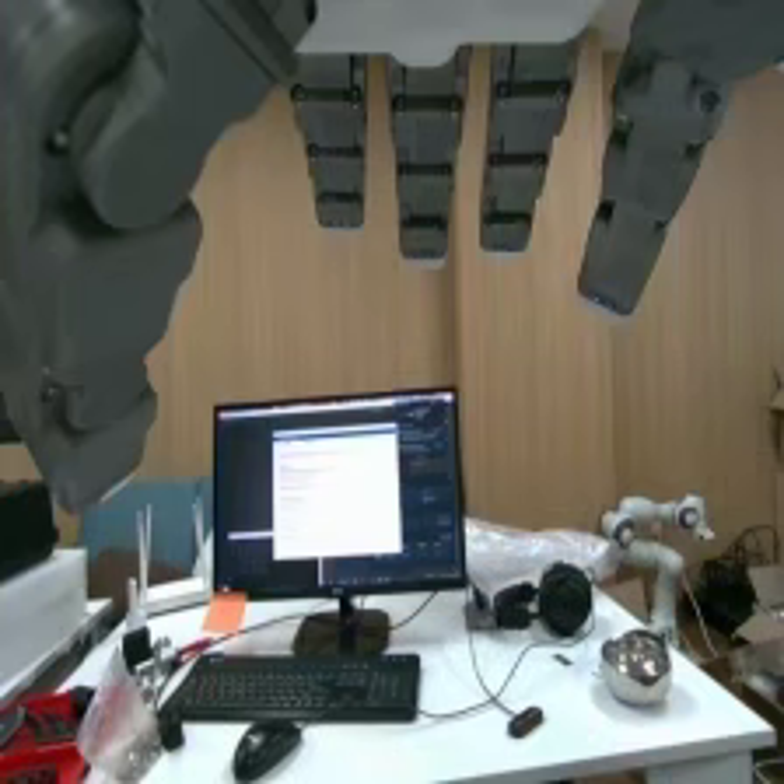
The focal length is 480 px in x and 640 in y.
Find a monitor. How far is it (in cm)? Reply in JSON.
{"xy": [341, 498], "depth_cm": 102.9}
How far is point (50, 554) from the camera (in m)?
1.10
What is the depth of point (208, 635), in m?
1.10
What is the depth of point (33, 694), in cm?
98.4
